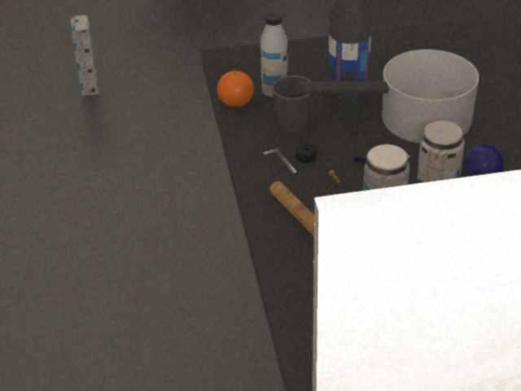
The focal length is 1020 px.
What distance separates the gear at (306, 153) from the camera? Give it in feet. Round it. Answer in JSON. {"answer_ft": 6}
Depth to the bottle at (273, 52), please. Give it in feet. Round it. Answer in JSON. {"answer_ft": 6}
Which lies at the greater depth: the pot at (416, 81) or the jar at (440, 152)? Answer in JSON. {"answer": "pot"}
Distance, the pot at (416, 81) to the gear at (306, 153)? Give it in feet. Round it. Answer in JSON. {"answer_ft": 1}
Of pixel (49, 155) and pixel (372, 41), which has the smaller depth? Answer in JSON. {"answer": "pixel (372, 41)"}
